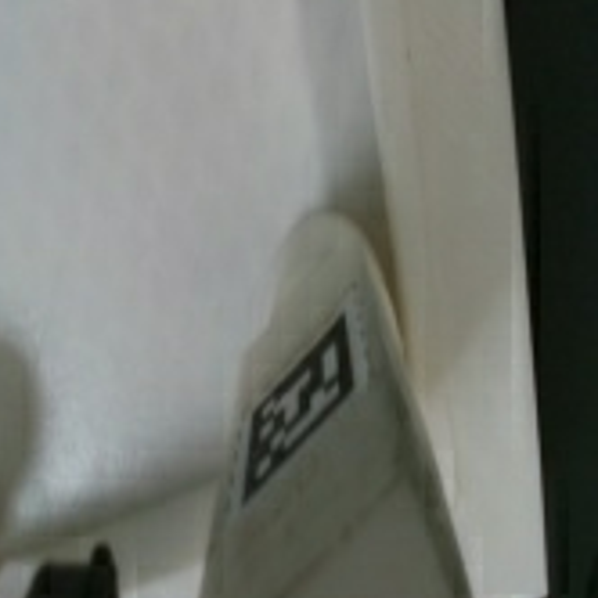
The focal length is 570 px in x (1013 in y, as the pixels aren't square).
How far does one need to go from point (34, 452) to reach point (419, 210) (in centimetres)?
11.6

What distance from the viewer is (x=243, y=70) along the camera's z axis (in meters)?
0.15

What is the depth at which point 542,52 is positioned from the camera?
0.15m

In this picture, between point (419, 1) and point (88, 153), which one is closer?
point (419, 1)

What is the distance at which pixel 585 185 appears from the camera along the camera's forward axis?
0.15 m

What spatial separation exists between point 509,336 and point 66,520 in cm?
12.8

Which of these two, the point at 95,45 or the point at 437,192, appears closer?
the point at 437,192

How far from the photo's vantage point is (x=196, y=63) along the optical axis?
0.486 feet

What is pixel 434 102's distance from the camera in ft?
0.40

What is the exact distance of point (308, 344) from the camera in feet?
0.36

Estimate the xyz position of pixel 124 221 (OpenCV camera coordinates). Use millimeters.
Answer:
(-47, -12, 155)

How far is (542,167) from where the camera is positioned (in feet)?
0.50

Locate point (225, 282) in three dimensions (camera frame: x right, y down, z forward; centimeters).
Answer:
(-2.0, -0.3, 15.8)

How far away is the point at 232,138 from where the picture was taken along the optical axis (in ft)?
0.50

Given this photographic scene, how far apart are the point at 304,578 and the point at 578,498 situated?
134mm

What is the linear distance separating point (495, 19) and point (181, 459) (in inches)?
4.22

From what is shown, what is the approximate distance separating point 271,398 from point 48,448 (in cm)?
9.2

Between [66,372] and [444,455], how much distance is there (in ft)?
0.34

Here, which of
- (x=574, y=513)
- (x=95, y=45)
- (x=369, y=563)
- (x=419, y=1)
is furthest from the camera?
(x=574, y=513)

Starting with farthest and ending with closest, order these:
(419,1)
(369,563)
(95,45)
(95,45), (419,1), (369,563)

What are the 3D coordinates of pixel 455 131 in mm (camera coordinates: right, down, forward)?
(34, -21, 124)

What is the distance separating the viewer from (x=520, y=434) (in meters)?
0.14

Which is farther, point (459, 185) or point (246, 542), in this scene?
point (459, 185)
